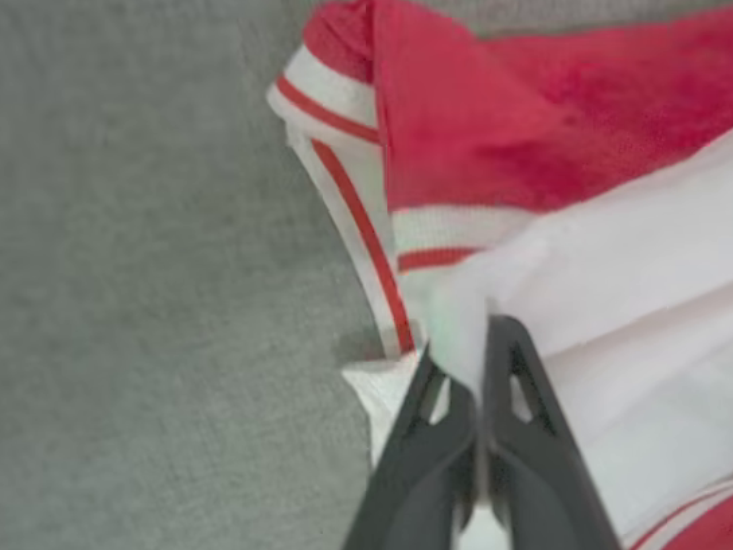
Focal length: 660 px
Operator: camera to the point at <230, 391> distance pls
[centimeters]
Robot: That's 18.3 centimeters.
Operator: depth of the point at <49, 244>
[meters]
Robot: About 0.173 meters.
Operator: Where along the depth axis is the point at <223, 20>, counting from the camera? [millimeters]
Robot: About 162 millimeters from the camera.
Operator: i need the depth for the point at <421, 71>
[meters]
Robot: Looks like 0.156 meters.
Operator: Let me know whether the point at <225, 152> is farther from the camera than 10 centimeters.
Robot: yep
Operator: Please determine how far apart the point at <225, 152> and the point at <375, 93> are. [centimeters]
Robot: 4.0 centimeters or so.
